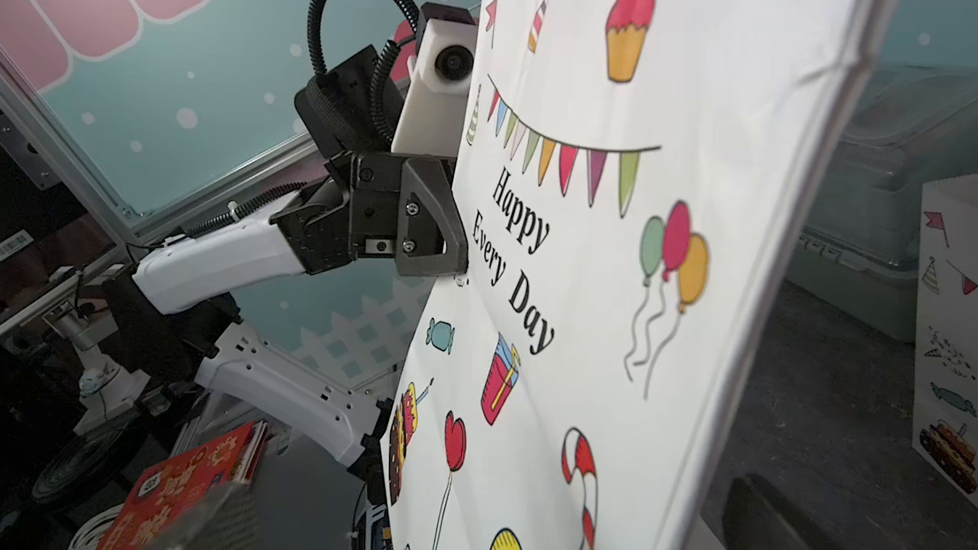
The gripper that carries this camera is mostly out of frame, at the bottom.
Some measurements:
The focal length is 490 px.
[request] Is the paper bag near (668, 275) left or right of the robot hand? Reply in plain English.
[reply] From what I can see, right.
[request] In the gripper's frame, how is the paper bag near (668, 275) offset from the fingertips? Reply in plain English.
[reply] Go 3.2 cm to the right, 4.4 cm up and 1.4 cm forward.
